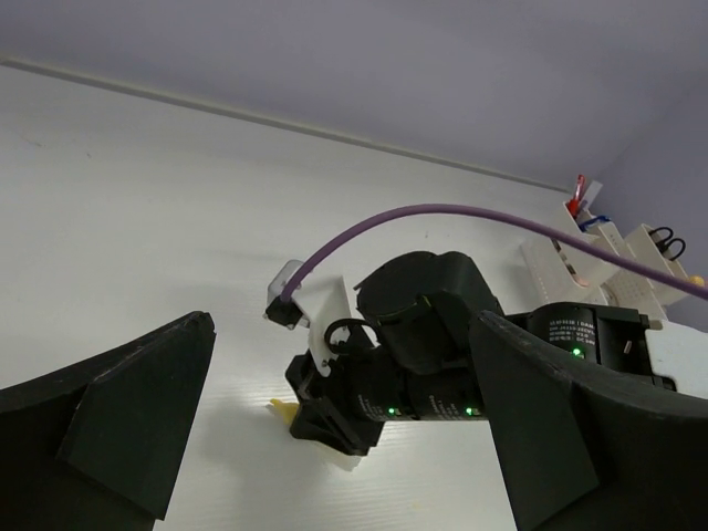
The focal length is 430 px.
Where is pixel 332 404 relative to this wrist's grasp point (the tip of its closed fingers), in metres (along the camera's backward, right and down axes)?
(-0.161, -0.012, 0.079)

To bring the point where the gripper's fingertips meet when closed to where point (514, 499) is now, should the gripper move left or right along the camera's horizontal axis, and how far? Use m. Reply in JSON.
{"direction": "right", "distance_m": 0.047}

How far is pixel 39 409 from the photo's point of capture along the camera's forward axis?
0.071m

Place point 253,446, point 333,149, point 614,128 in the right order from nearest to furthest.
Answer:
1. point 253,446
2. point 333,149
3. point 614,128

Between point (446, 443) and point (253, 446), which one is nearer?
point (253, 446)

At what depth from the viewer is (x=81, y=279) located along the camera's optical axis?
416 millimetres

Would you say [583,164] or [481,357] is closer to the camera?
[481,357]

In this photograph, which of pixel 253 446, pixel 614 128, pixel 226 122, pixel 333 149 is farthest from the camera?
pixel 614 128

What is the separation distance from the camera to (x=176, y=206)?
0.513 m

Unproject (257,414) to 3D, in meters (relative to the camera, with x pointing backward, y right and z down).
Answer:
(-0.407, -0.094, 0.135)

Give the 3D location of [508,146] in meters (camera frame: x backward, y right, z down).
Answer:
(-0.876, 0.307, -0.254)

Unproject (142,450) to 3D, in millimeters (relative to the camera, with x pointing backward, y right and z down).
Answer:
(-103, -52, 43)

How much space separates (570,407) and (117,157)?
0.575 meters

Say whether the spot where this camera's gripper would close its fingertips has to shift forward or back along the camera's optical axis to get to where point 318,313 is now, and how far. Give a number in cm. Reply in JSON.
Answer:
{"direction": "forward", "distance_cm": 14.6}

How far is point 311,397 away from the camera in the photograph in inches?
12.16

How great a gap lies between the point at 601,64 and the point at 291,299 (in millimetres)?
758

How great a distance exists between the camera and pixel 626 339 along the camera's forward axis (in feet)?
0.816

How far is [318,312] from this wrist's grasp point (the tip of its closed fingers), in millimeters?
148

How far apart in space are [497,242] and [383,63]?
1.134 ft

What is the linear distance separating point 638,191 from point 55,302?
102.6cm

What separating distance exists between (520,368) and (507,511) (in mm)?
427

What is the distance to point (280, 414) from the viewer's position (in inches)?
16.38

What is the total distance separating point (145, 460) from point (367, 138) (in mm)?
755

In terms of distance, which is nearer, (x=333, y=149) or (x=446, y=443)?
(x=446, y=443)

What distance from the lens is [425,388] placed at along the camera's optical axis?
0.277 meters

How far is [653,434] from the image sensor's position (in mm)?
58

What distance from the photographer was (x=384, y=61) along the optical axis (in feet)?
2.230
